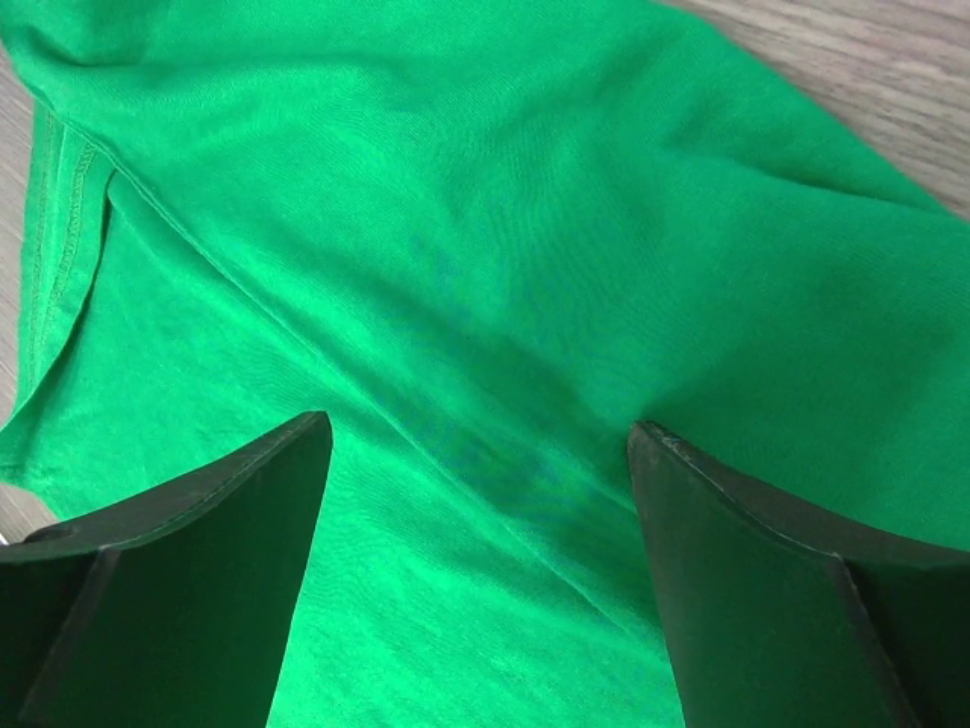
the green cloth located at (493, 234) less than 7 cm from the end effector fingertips Yes
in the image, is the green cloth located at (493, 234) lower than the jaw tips No
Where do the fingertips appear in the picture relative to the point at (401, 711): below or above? Above
